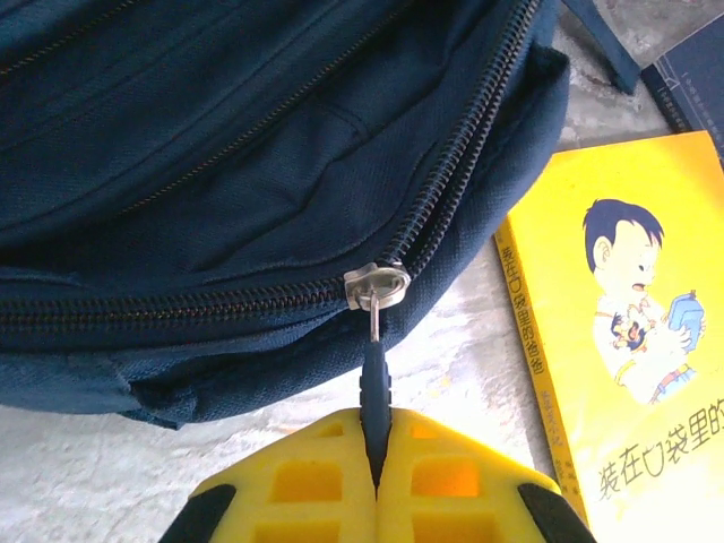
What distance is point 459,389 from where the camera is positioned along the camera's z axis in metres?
0.20

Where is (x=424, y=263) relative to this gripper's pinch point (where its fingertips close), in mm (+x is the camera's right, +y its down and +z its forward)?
(12, -37, 9)

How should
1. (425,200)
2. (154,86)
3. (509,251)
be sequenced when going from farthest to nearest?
1. (509,251)
2. (154,86)
3. (425,200)

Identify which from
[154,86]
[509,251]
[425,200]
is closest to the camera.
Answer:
[425,200]

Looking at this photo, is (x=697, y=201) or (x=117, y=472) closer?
(x=117, y=472)

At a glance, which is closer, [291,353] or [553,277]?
[291,353]

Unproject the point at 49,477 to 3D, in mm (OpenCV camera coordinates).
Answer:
(-107, 69, 148)

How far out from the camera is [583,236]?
0.21 metres

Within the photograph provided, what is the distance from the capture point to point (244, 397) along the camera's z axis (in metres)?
0.12

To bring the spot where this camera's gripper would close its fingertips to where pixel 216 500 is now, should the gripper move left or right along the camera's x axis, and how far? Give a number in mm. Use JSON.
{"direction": "left", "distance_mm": 22}

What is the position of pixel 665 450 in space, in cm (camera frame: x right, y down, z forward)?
(14.3, 8.6, 21.0)

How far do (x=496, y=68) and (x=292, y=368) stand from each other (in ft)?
0.30

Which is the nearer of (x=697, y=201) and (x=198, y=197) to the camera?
(x=198, y=197)

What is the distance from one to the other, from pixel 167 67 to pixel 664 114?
0.869ft

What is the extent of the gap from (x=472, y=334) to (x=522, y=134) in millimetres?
107

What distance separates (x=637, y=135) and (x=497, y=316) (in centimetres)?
14.1

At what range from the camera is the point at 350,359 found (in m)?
0.12

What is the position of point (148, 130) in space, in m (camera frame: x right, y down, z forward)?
(-0.061, -0.040, 0.123)

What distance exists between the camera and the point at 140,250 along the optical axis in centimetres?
12.6

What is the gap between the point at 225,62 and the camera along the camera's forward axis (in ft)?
0.43

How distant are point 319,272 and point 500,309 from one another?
5.01 inches

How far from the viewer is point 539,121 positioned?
11.7 centimetres

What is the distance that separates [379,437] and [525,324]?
0.468 feet

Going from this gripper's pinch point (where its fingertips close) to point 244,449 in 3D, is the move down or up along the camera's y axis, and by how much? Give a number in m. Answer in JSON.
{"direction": "down", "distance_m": 0.032}

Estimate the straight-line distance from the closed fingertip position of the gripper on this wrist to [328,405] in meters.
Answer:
0.09

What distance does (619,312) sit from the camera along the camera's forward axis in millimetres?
212

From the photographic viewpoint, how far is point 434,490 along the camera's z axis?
0.07 meters
